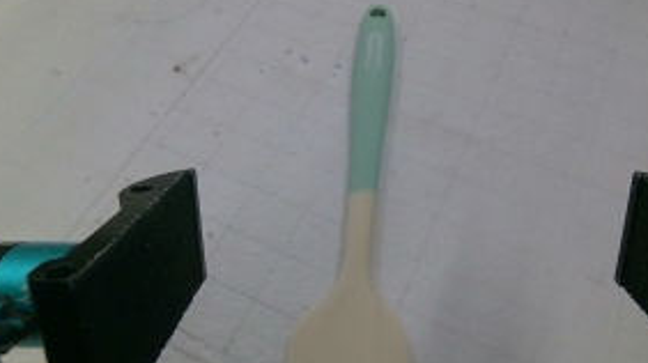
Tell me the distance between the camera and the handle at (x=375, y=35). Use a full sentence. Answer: The handle at (x=375, y=35) is at a depth of 24.6 centimetres.
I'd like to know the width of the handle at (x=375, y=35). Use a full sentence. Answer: The handle at (x=375, y=35) is approximately 1.7 centimetres in width.
